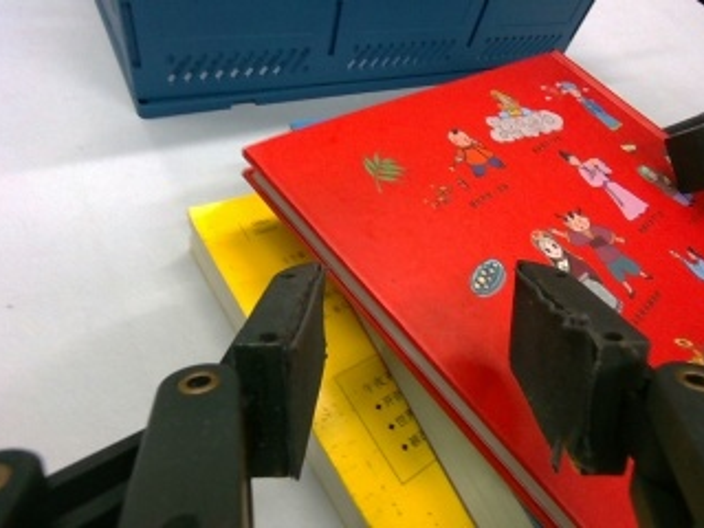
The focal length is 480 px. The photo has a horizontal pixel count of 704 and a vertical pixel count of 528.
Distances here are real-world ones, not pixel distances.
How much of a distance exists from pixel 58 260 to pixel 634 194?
0.200 m

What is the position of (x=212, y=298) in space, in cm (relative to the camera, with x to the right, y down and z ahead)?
(-4.6, 1.1, 16.2)

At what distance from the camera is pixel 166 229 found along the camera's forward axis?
0.571 feet

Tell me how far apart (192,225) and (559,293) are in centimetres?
11.4

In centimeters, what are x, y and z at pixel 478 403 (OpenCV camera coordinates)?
(2.6, 2.9, 9.7)

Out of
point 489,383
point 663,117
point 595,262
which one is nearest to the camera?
point 489,383

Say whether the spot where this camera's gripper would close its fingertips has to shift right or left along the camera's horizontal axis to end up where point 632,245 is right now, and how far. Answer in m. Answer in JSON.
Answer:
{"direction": "right", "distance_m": 0.075}

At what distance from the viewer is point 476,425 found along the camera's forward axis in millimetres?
102

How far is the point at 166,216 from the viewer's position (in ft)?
0.580

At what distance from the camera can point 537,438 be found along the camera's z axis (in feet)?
0.302

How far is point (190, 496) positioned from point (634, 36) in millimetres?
454

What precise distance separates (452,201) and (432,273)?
3.0 centimetres

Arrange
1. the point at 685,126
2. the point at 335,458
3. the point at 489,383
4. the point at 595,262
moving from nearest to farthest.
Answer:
the point at 489,383 < the point at 335,458 < the point at 595,262 < the point at 685,126

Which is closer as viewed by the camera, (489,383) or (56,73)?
(489,383)

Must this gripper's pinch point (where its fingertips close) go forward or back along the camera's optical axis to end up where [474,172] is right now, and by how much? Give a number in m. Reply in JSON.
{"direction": "forward", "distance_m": 0.041}

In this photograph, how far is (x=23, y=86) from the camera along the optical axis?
200 mm

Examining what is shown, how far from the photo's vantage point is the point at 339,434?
0.123 metres

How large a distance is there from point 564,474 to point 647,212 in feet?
0.384

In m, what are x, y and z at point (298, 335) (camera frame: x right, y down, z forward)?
(-0.008, 0.011, 0.072)

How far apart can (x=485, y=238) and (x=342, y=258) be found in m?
0.044

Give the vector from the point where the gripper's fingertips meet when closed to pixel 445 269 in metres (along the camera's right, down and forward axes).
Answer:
(0.007, -0.005, 0.010)

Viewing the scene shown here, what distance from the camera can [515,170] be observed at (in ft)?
0.521

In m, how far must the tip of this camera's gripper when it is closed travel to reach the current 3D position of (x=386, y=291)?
0.011

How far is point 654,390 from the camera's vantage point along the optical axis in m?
0.059

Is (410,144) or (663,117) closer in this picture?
(410,144)

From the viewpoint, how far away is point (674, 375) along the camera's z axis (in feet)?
0.195
